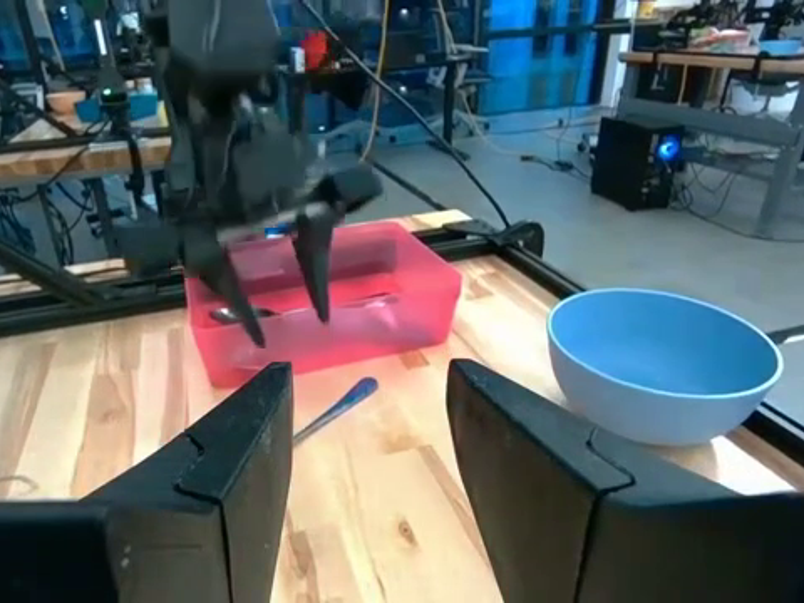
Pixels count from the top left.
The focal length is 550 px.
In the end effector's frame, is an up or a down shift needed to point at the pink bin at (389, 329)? down
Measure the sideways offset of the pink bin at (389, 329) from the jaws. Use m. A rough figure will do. right: 0.04 meters
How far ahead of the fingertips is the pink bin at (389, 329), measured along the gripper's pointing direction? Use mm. about 369 millimeters
